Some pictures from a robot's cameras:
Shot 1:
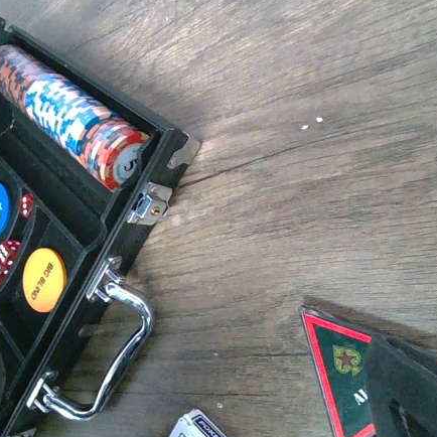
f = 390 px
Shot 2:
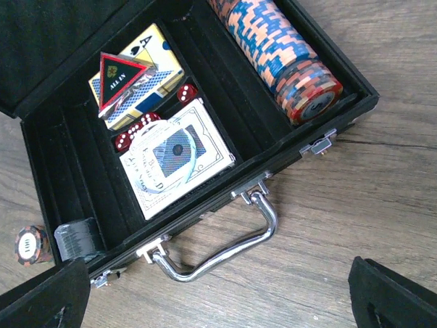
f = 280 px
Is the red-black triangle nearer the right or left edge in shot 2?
left
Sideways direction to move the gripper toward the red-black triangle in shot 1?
right
